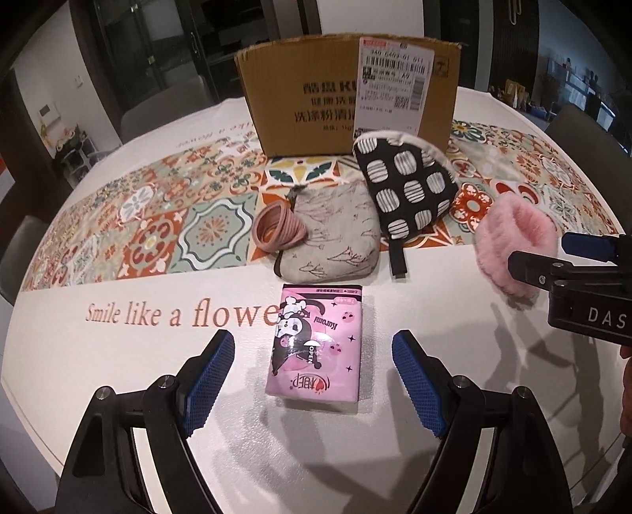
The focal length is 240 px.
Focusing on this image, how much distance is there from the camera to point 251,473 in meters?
0.109

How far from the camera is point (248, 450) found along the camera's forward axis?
0.119 m

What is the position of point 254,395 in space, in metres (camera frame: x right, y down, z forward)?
(-0.038, 0.082, 0.140)

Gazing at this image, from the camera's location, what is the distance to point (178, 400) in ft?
0.201

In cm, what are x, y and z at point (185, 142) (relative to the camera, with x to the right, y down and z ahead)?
(-26.0, -25.8, 39.7)

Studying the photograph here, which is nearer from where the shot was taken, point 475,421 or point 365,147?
point 475,421

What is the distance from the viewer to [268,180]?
0.261 meters

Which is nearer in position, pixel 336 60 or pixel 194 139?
pixel 336 60

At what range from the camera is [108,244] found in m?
0.257

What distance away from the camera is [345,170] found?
252mm

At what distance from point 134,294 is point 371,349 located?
228 millimetres

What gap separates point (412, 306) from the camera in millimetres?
159

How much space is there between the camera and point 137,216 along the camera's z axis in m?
0.277

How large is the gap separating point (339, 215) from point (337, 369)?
0.118 meters

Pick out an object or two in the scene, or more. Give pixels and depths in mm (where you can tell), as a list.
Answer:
- grey pouch [336,237]: 176 mm
- band [514,245]
- pink tissue pack [316,348]: 125 mm
- black-and-white patterned pouch [407,184]: 167 mm
- cardboard box [348,95]: 199 mm

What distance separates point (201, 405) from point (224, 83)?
355.0 centimetres

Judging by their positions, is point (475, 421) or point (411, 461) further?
point (411, 461)

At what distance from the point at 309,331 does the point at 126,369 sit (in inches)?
6.85
